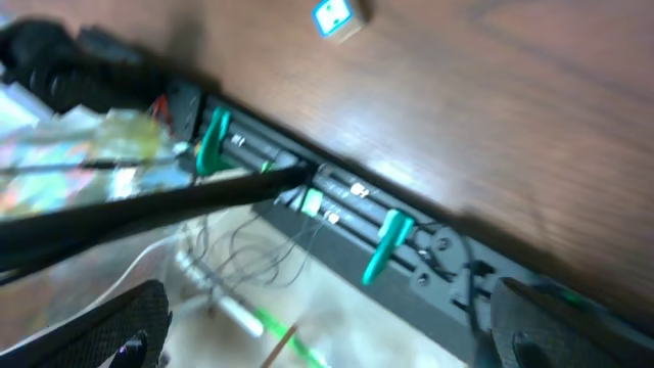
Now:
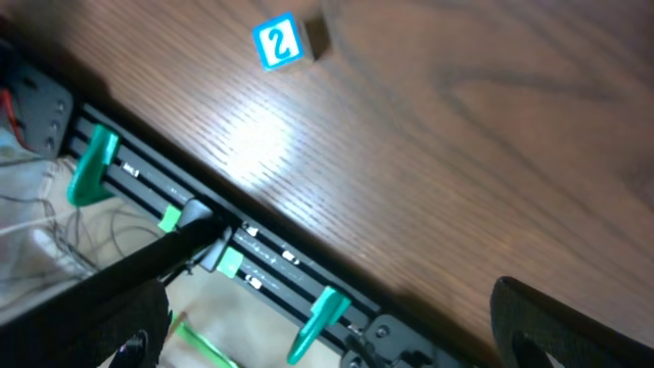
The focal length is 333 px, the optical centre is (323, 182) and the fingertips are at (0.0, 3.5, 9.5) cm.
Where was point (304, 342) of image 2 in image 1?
[374, 262]
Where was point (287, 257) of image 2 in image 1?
[357, 189]
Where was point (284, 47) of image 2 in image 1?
[336, 15]
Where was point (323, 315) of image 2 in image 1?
[389, 235]
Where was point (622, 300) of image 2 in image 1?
out of view
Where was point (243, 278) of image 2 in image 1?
[323, 215]
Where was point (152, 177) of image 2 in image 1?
[253, 142]
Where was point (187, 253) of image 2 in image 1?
[272, 191]
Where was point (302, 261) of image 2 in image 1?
[370, 190]
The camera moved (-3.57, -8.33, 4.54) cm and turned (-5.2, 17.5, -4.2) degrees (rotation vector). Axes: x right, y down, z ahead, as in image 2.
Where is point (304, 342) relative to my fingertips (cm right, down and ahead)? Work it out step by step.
Same point in image 1: (374, 262)
Lens distortion: small
Without the rotation = (374, 262) rotated by (5.2, -17.5, 4.2) degrees = (267, 230)
Shift in y = 230 − 342 = -112 px
Pixels from centre = 230 − 182 = 48 px
Depth = (focal length × move down − pixels from centre × move ahead) / shift = (333 × (-8.33) − 48 × 4.54) / (-112) = (-2773.89 − 217.92) / (-112) = -2991.81 / (-112) = 26.7 cm
Right of the camera ≈ -1.6 cm
Down from the camera ≈ 13.0 cm
Offset = (right, down, depth) − fingertips = (-1.6, 13.0, 26.7) − (0.0, 3.5, 9.5) = (-1.6, 9.5, 17.2) cm
Is that point where the fingertips would close? no
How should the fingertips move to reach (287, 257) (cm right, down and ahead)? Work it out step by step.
Same point in image 1: (357, 189)
Lens distortion: small
Without the rotation = (357, 189) rotated by (5.2, -17.5, 4.2) degrees = (255, 157)
Shift in y = 157 − 257 = -100 px
Pixels from centre = 157 − 182 = -25 px
Depth = (focal length × move down − pixels from centre × move ahead) / shift = (333 × (-8.33) − (-25) × 4.54) / (-100) = (-2773.89 − (-113.5)) / (-100) = -2660.39 / (-100) = 26.6 cm
Right of the camera = (x − centre x) × depth / focal length = (287 − 323) × 26.6 / 333 = -2.9 cm
Down from the camera = (y − centre y) × depth / focal length = (257 − 182) × 26.6 / 333 = 6.0 cm
Offset = (right, down, depth) − fingertips = (-2.9, 6.0, 26.6) − (0.0, 3.5, 9.5) = (-2.9, 2.5, 17.1) cm
Is that point where the fingertips would close? no
